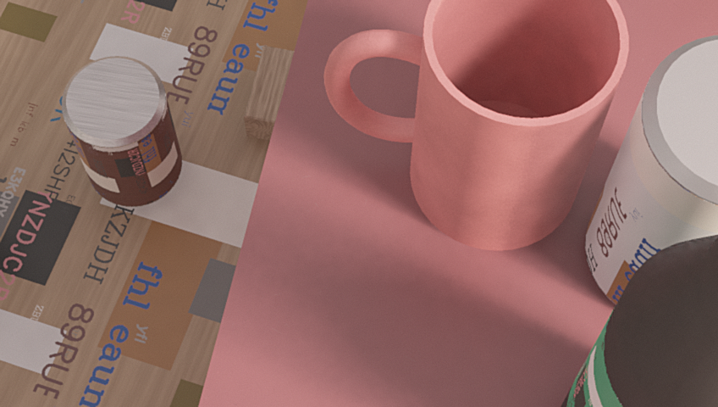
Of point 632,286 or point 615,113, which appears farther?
point 615,113

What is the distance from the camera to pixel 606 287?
1.714ft

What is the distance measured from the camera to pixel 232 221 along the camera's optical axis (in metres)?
1.004

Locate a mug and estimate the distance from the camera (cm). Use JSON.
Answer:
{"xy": [506, 72], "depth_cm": 54.2}

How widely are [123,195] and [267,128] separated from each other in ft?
0.402

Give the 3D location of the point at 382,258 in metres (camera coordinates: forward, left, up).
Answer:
(0.538, -0.010, -0.023)

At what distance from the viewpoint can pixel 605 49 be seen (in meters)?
0.476

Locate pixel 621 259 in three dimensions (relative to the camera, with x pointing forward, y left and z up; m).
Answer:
(0.495, -0.100, -0.021)

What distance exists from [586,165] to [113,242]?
1.853 feet

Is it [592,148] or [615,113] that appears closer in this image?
[592,148]

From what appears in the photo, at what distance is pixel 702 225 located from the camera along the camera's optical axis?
17.15 inches

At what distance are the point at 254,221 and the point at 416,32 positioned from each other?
0.381 feet

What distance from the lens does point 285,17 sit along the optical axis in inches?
42.58

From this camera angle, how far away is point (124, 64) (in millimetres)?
935

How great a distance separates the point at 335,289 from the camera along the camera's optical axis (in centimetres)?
53.2

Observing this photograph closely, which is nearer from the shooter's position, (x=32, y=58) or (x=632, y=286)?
(x=632, y=286)

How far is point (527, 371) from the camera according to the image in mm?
519

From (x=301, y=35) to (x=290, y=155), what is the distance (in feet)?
0.198
